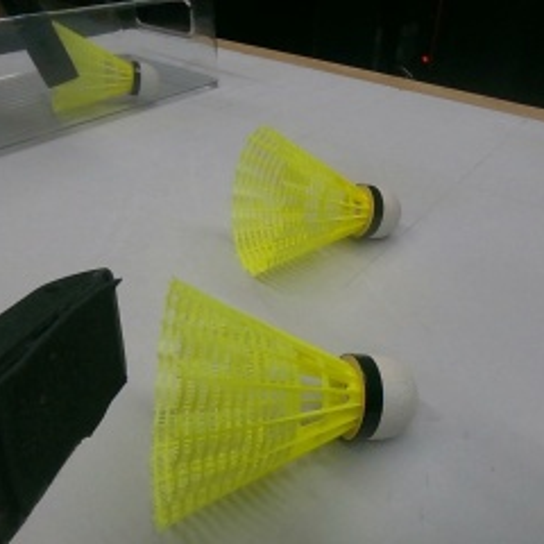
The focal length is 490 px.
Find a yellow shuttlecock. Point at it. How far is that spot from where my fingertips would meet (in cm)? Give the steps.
Where the fingertips would meet: at (359, 300), depth ≈ 11.2 cm
Yellow shuttlecock: at (302, 209), depth ≈ 21.6 cm
Forward = object depth - fingertip depth = 21.6 - 11.2 = 10.4 cm
Right of the fingertips ≈ -1.7 cm
Down from the fingertips ≈ -3.4 cm
Straight-line distance = √(forward² + right² + down²) = √(10.4² + (-1.7)² + (-3.4)²) = 11.1 cm
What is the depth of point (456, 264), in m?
0.24
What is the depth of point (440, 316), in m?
0.21
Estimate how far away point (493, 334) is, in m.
0.20
